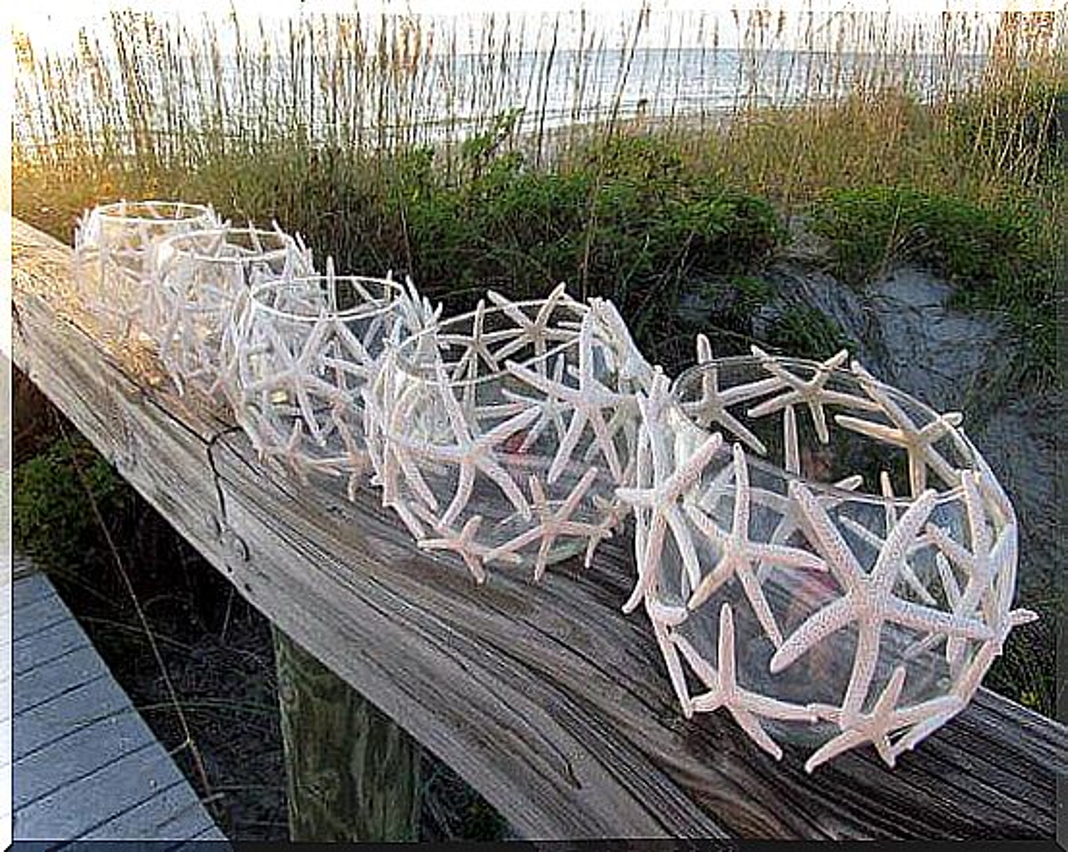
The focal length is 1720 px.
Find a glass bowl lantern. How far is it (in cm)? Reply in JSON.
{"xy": [819, 553], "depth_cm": 71.5}
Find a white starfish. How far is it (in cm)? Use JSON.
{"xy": [866, 596], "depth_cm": 70.0}
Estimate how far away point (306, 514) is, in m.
0.926
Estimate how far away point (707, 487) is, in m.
0.739
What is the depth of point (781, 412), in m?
0.826
